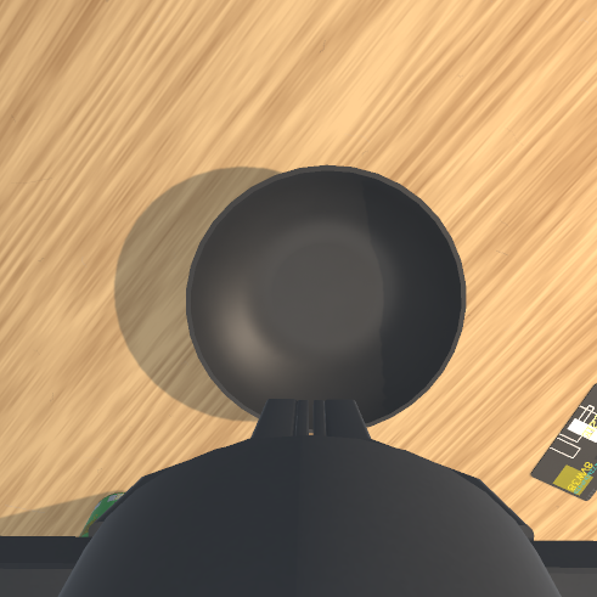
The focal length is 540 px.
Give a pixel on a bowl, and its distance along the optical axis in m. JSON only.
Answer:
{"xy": [326, 293], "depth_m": 0.356}

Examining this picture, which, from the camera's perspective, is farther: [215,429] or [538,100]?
[215,429]

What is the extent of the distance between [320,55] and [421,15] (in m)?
0.062

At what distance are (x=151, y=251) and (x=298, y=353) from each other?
11.8 cm

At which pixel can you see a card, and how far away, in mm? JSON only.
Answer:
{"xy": [592, 441], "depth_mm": 393}

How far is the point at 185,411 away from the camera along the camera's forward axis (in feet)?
1.259

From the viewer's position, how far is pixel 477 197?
13.54 inches

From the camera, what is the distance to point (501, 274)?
0.358 metres

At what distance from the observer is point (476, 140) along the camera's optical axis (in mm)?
334

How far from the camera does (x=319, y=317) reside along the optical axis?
0.361 metres

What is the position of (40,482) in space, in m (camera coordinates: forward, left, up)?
(0.399, 0.190, -0.136)

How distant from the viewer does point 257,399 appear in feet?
1.144

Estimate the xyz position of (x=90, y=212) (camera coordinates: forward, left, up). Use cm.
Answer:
(34.5, 13.1, 5.4)

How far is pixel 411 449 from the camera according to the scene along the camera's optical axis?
1.293 feet

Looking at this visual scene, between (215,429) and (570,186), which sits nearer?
(570,186)

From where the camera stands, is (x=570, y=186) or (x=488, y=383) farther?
(x=488, y=383)

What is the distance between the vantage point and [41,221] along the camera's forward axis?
346mm

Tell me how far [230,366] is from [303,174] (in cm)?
12.9

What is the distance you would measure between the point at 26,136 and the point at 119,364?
6.06 inches
